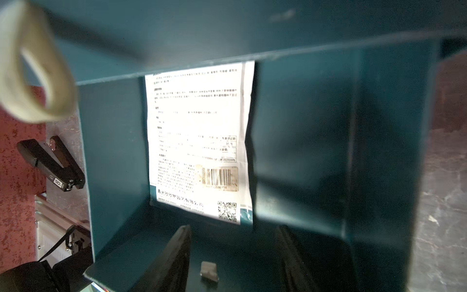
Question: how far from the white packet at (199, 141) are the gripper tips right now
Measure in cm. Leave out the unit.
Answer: 7.3

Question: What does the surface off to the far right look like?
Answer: Grey and mottled

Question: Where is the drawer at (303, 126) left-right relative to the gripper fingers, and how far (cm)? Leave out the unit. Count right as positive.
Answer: 4.9

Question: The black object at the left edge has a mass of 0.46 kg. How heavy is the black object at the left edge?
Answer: The black object at the left edge has a mass of 0.46 kg.

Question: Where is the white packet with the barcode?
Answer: The white packet is inside the dark teal, drawer-like compartment.

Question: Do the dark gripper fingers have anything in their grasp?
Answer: No, the fingers are apart and there is nothing between them.

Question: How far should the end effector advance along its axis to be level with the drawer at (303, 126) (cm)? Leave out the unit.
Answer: 4.2

